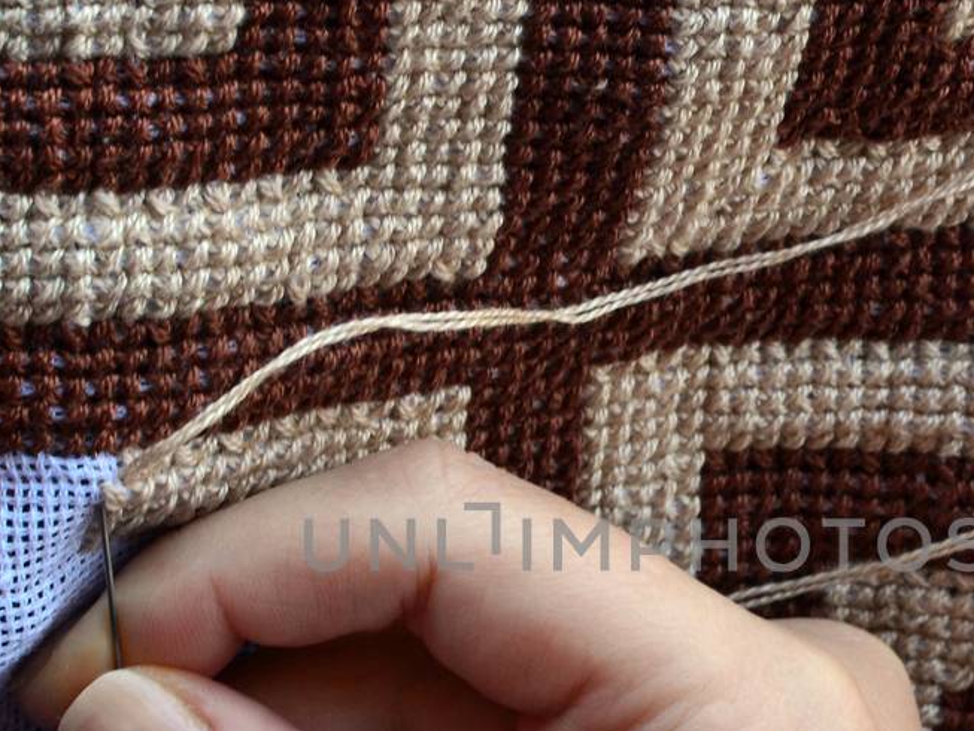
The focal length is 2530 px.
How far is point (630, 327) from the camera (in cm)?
26.9
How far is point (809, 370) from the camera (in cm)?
27.7
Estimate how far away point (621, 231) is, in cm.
26.3
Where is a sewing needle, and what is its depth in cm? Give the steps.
Location: (111, 584)
Edges: (100, 500), (120, 669)
Size in pixels = √((120 − 100)² + (669 − 500)²) = 170 px
Physical size ≈ 1.7 cm
Depth = focal length × physical size ÷ size in pixels = 2530 × 1.7 ÷ 170 = 25.3 cm
